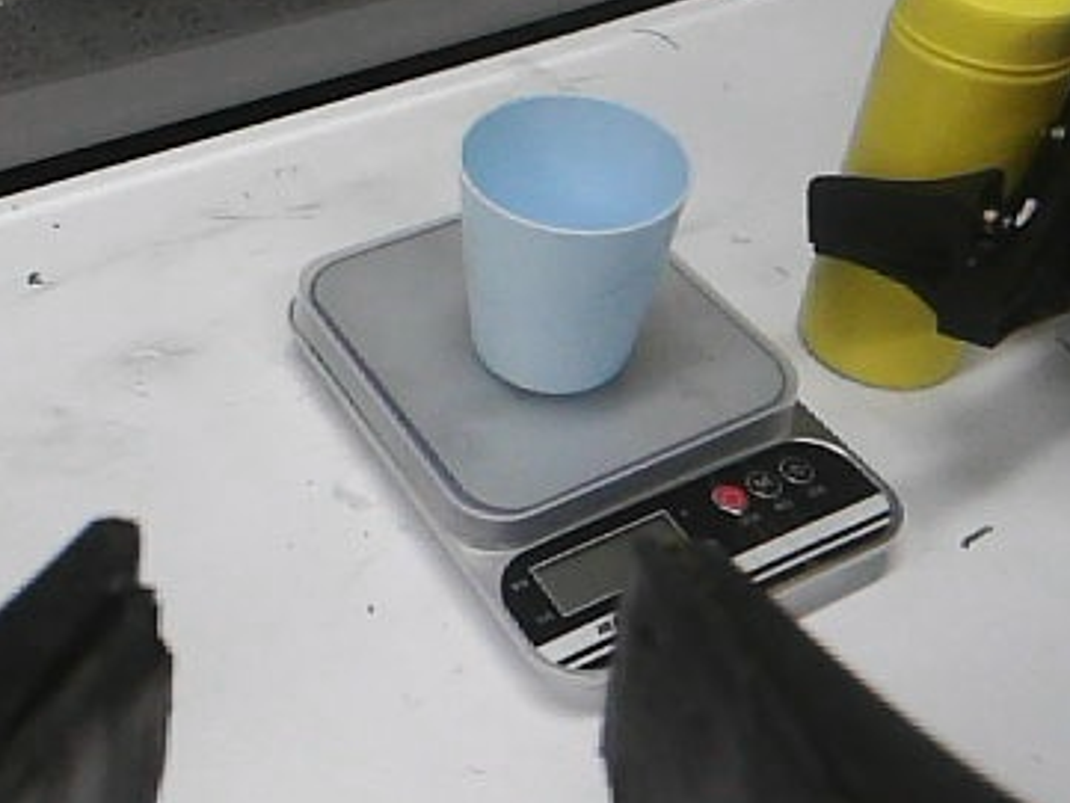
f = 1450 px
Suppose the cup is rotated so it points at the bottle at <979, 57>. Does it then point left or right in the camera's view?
right
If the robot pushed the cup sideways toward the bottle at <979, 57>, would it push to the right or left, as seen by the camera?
right
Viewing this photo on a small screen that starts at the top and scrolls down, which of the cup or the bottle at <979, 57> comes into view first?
the bottle
